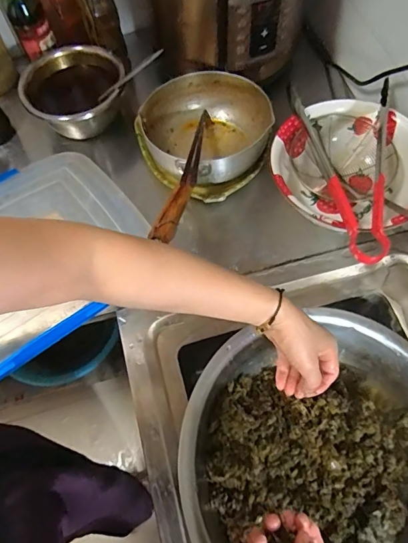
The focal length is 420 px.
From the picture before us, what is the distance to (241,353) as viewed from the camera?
512mm

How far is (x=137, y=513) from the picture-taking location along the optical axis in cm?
104.8

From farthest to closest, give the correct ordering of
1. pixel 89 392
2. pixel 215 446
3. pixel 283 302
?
pixel 89 392, pixel 215 446, pixel 283 302

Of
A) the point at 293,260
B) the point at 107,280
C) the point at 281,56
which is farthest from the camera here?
the point at 281,56

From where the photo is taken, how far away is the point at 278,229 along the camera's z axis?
0.630 m

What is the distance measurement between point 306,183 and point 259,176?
2.89 inches

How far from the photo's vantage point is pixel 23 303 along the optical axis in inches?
12.15

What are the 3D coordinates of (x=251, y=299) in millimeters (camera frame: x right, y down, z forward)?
(46, 27, 408)

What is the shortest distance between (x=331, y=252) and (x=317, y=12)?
0.485m

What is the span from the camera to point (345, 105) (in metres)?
0.626

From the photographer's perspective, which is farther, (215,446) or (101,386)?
(101,386)

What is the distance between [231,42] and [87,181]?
0.304 m

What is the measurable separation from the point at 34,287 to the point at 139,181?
0.424 m

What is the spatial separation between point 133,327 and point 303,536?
0.326m

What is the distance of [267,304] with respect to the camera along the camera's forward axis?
41.4 centimetres

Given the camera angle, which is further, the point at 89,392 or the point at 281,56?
the point at 89,392

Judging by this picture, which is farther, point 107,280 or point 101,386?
point 101,386

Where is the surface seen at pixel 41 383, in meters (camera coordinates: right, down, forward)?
(-0.396, 0.273, 1.010)

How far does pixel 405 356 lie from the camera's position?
534mm

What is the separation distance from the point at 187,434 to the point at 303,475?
15.5 cm

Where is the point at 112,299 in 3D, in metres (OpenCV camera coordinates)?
(-0.082, 0.025, 0.371)

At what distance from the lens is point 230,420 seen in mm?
501

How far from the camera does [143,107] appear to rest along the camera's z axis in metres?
0.648
